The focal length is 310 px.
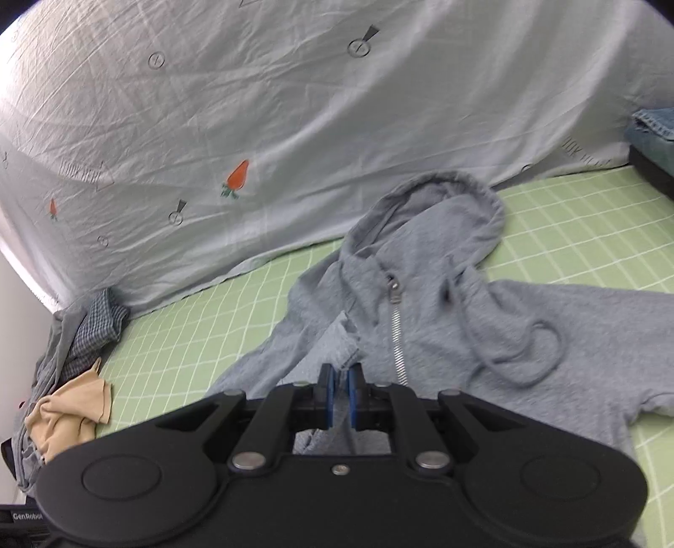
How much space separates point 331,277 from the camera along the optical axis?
35.9 cm

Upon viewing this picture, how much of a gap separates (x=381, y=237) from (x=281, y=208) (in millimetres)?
169

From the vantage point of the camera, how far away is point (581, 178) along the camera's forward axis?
0.368 meters

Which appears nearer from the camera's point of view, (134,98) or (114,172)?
(134,98)

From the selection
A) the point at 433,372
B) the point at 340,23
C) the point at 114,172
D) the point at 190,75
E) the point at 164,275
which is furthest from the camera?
the point at 164,275

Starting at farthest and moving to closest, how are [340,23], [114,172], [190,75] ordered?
1. [114,172]
2. [190,75]
3. [340,23]

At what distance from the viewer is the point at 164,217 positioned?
1.584 feet

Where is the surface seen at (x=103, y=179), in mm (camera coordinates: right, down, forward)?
(-434, -204, 414)

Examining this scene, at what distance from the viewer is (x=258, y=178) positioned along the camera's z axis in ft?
1.473

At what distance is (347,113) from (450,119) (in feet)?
0.486

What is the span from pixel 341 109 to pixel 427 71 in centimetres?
13.3

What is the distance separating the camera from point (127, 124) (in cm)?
36.5

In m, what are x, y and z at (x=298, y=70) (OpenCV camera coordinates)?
(-0.061, -0.296, 0.339)

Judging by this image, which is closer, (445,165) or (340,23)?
(340,23)

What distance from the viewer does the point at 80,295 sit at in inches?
24.08

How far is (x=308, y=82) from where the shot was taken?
0.353 metres

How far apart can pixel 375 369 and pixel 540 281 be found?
193 mm

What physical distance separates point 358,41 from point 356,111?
0.105 m

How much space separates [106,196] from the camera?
436 millimetres

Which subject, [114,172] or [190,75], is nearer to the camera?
[190,75]

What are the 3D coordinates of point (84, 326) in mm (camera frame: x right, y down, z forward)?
(-565, 74, 505)

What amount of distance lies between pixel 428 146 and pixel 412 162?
3.6 cm

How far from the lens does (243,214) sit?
0.489 metres
